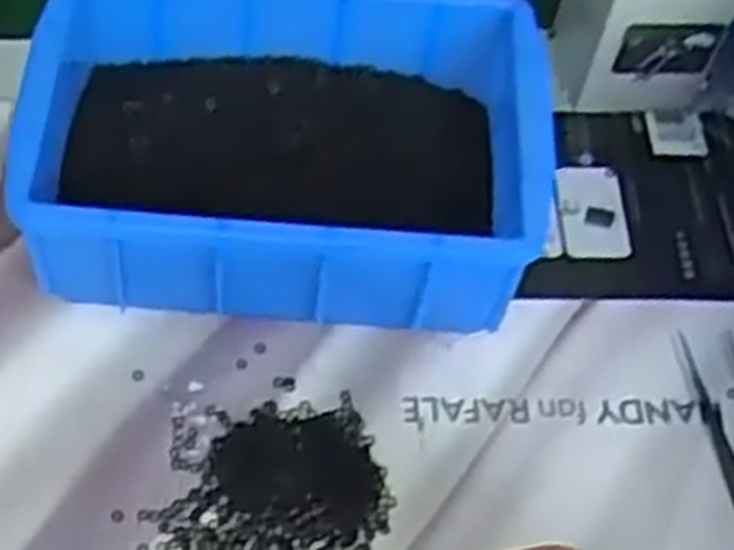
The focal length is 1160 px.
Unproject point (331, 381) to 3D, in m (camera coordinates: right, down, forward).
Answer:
(-0.010, 0.031, 0.336)

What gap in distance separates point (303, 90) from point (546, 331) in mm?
106

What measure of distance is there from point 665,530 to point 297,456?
0.103m

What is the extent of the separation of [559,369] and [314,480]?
3.20 inches

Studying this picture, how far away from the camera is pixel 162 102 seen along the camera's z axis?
13.88 inches

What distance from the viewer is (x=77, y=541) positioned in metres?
0.303

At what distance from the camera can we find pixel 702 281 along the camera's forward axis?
1.201 ft

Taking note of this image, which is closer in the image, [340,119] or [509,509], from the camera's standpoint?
[509,509]

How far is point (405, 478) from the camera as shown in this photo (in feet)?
1.056

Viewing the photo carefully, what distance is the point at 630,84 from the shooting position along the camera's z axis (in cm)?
39.0

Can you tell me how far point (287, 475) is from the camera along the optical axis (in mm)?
319

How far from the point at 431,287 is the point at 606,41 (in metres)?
0.112

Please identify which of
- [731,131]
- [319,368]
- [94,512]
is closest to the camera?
[94,512]

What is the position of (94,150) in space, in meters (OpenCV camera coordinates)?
(-0.080, -0.036, 0.333)

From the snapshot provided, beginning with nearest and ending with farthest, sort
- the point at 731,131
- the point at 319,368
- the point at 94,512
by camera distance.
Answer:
the point at 94,512, the point at 319,368, the point at 731,131

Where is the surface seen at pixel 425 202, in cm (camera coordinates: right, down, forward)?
(1.8, -2.2, 35.3)

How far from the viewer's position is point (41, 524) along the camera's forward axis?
30.5cm

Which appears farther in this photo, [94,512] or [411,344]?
[411,344]

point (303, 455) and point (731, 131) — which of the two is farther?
point (731, 131)

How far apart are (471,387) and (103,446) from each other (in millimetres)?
107

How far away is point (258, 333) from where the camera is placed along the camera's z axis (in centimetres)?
34.3

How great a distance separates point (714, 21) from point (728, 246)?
0.230 ft

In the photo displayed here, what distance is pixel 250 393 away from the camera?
1.088 feet
